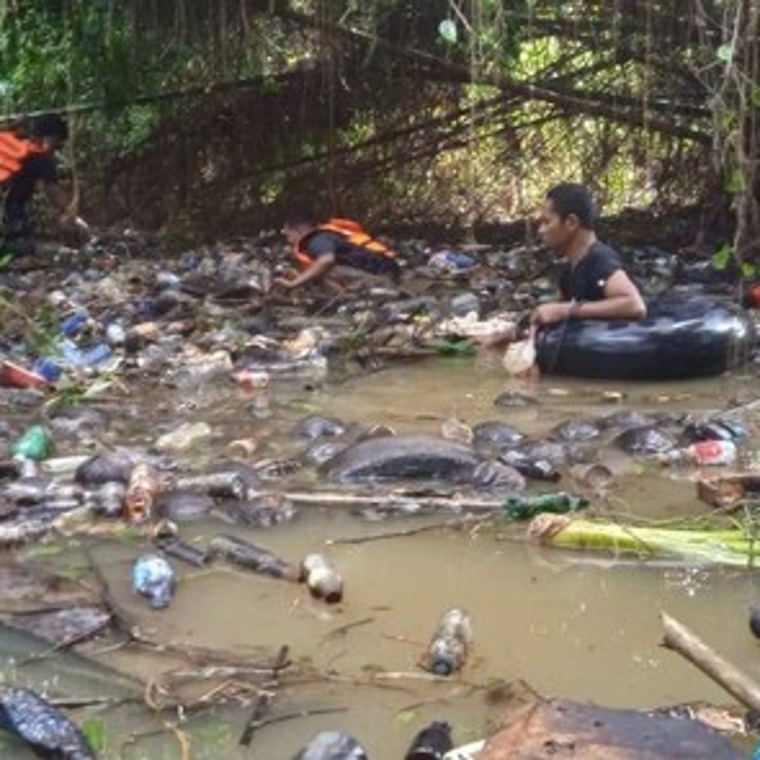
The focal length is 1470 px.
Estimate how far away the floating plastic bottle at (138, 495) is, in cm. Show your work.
Endpoints: (146, 462), (131, 522)
Real size ≈ 16.5 cm
Size in pixels = √((146 - 131)² + (522 - 462)²) = 62 px
Distance = focal length · real size / size in pixels = 1470 · 16.5 / 62 = 391.2 cm
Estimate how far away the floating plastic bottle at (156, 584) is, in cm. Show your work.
Endpoints: (154, 553), (155, 608)
Real size ≈ 12.5 cm
Size in pixels = √((155 - 154)² + (608 - 553)²) = 55 px
Distance = focal length · real size / size in pixels = 1470 · 12.5 / 55 = 334.1 cm
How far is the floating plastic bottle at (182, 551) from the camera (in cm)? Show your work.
Endpoints: (156, 538), (208, 563)
Real size ≈ 14.2 cm
Size in pixels = √((208 - 156)² + (563 - 538)²) = 58 px
Distance = focal length · real size / size in pixels = 1470 · 14.2 / 58 = 359.9 cm
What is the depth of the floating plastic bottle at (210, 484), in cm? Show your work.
Endpoints: (169, 485), (250, 485)
Real size ≈ 22.7 cm
Size in pixels = 250 - 169 = 81 px
Distance = focal length · real size / size in pixels = 1470 · 22.7 / 81 = 412.0 cm
